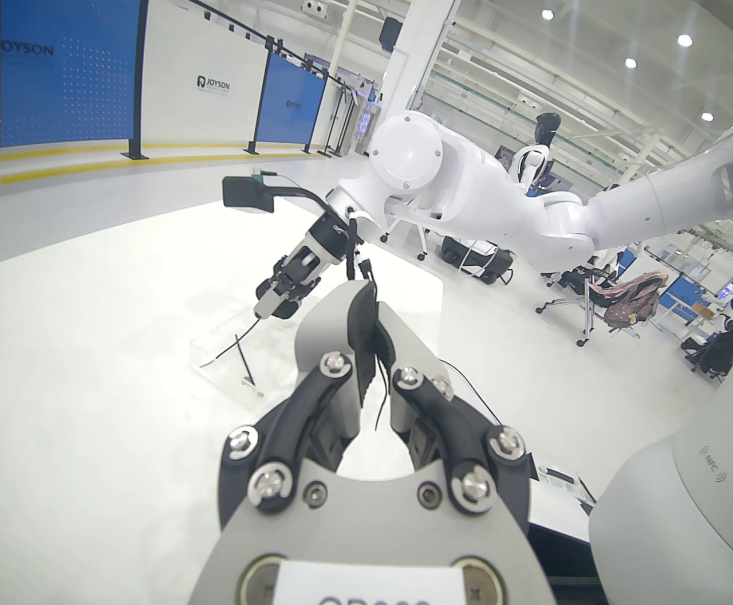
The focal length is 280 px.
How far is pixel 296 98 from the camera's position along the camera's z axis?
332.3 centimetres

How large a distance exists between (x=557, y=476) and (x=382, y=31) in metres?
6.124

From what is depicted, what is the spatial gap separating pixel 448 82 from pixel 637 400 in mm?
5444

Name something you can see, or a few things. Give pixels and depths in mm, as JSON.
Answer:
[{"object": "tray", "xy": [213, 349], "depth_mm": 341}]

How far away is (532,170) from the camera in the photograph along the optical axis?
6.152 ft

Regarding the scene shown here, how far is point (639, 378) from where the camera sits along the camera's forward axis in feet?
7.689

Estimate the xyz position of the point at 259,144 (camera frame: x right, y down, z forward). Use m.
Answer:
(-1.431, -2.017, 3.405)

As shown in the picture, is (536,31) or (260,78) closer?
(260,78)

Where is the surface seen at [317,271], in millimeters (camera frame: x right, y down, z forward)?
(-63, -37, 319)

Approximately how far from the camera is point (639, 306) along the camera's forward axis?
87.34 inches

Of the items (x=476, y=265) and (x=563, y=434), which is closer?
(x=563, y=434)

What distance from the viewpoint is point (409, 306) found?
60.4cm

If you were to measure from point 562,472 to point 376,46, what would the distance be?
607.7 centimetres

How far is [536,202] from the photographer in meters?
0.342

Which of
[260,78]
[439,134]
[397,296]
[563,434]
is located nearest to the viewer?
[439,134]

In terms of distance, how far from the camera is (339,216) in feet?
0.991

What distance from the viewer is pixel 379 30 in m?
4.280

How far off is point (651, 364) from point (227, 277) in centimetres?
394.7
